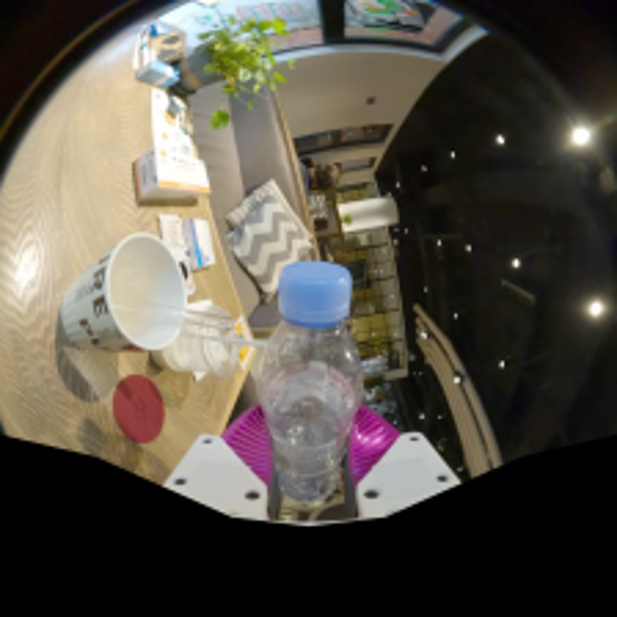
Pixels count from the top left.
more remote of the chevron-patterned cushion located at (268, 238) and the white cup located at (122, 293):
the chevron-patterned cushion
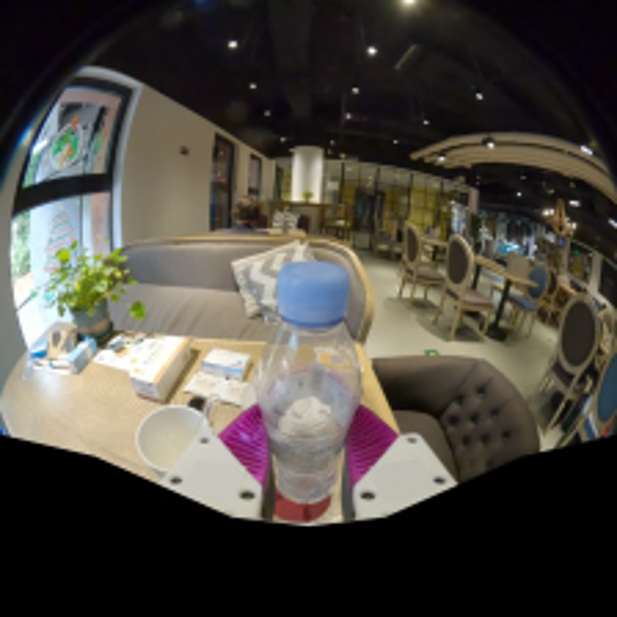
more remote of the white cup located at (172, 433) and the bottle located at (309, 387):
the white cup
